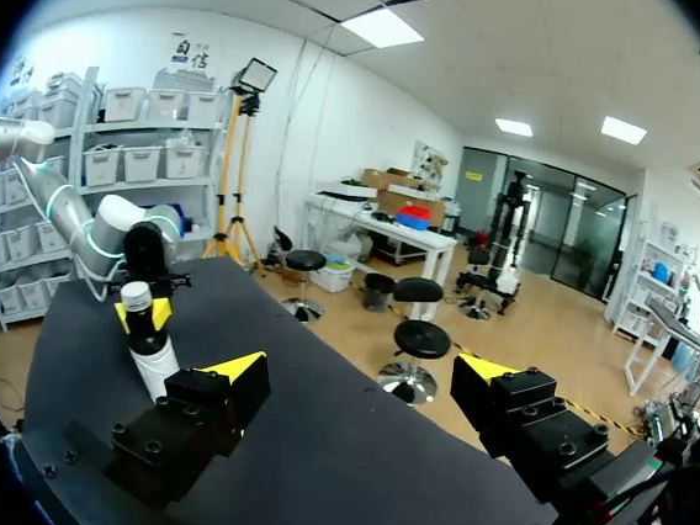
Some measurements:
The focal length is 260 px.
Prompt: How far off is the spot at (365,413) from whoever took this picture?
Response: 36 cm.

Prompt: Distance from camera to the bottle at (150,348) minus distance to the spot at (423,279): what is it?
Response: -127 cm.

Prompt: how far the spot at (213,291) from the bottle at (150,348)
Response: 44 cm.

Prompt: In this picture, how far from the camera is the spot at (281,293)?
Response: 242 cm.

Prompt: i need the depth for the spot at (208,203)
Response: 208 cm.

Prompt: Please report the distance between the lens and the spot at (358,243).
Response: 335 cm.

